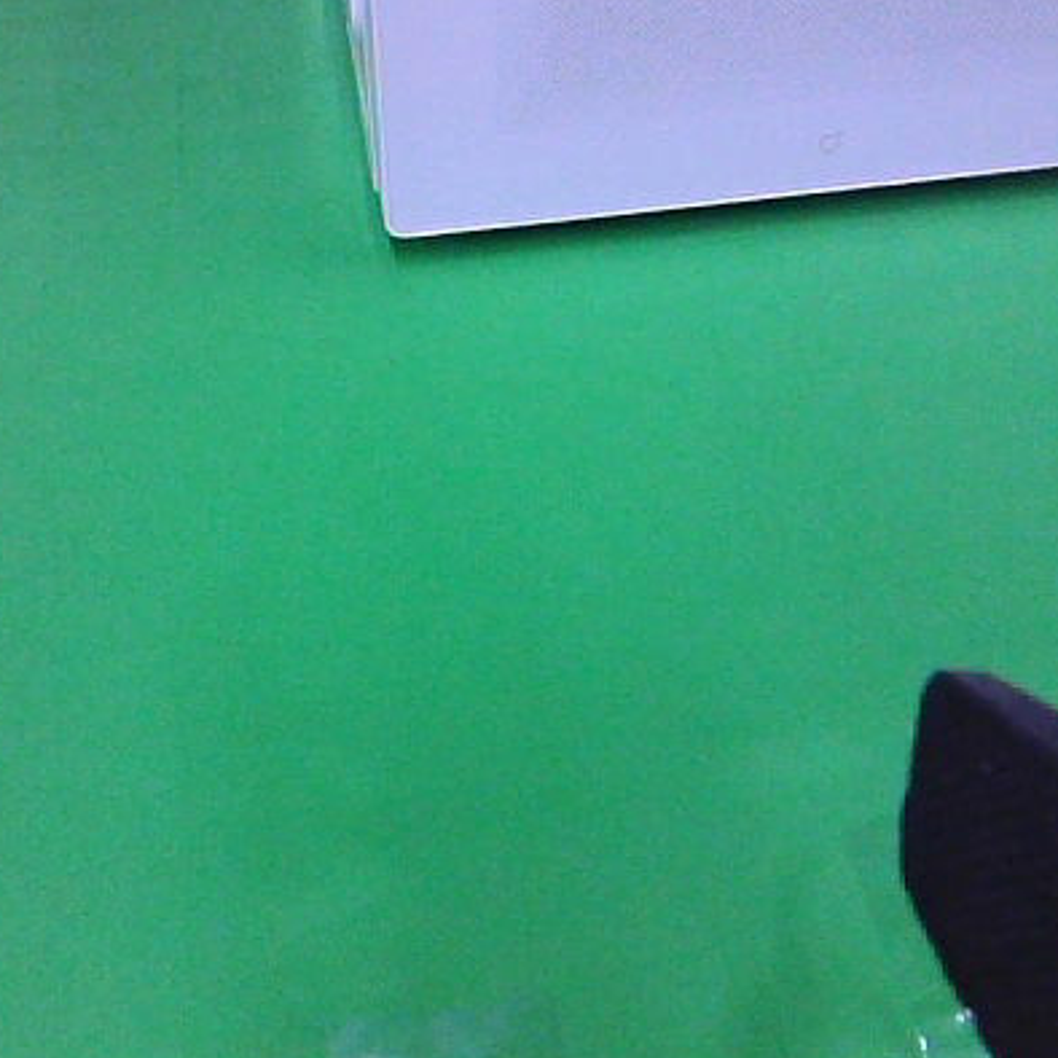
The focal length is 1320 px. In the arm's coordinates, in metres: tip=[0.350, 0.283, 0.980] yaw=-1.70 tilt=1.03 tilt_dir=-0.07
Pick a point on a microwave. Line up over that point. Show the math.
Microwave: pixel (793, 6)
Spot straight below the gripper: below the image
Gap right in the image: about 0.139 m
Gap up in the image: about 0.379 m
Image right, in the arm's axes = (cos(yaw), sin(yaw)) = (cos(-1.70), sin(-1.70)) = (-0.129, -0.992)
Image up, in the arm's axes = (-sin(yaw), cos(yaw)) = (0.992, -0.129)
Move = gap right * image right + gap up * image up = 0.139 * (-0.129, -0.992) + 0.379 * (0.992, -0.129) = (0.358, -0.187) m
Goal = tip + move = (0.350, 0.283) + (0.358, -0.187) = (0.708, 0.096) m
Length of the move = sqrt(0.358^2 + (-0.187)^2) = 0.404 m
Lined up before the move (within 0.02 m)? 0.404 >= 0.02, so no
